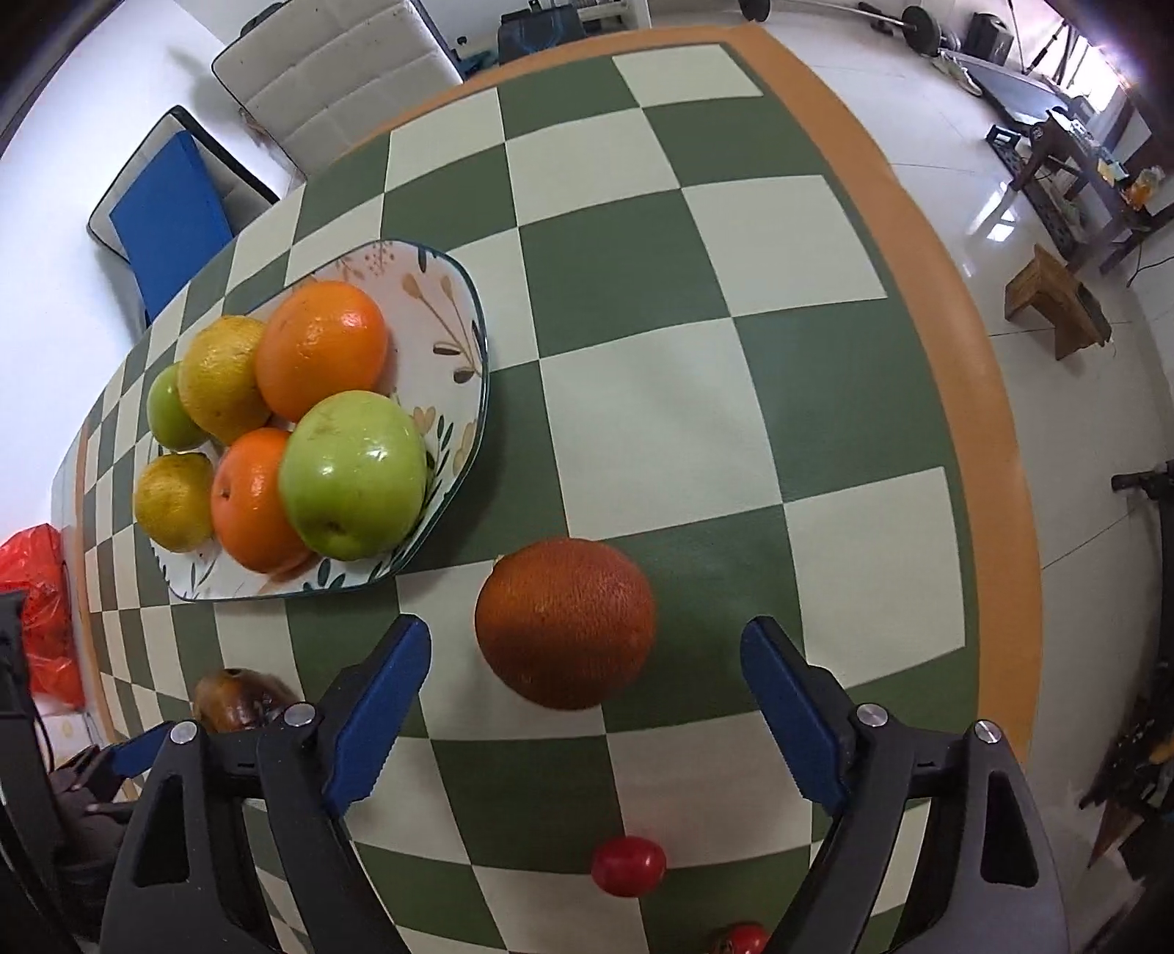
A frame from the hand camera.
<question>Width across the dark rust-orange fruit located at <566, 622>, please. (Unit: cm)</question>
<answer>5.2 cm</answer>
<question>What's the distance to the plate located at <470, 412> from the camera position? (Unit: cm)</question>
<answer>15.4 cm</answer>
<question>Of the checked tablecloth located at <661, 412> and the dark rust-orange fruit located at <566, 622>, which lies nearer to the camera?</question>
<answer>the dark rust-orange fruit</answer>
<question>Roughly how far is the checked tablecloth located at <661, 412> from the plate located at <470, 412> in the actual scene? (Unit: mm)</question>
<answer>70 mm</answer>
